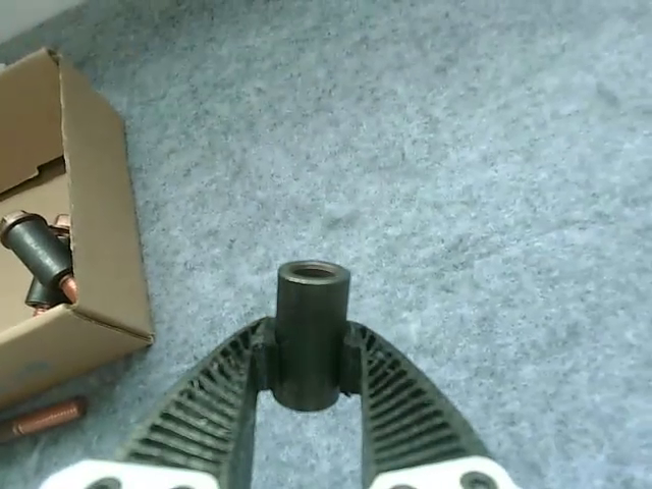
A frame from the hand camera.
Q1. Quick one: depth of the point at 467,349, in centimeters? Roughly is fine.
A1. 17

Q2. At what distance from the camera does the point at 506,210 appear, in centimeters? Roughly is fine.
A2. 19

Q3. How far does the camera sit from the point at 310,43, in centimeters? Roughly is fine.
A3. 26

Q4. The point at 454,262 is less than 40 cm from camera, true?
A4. yes

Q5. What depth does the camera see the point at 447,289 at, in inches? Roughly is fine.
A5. 7

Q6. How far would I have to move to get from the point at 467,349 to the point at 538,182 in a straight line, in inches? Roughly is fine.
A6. 3

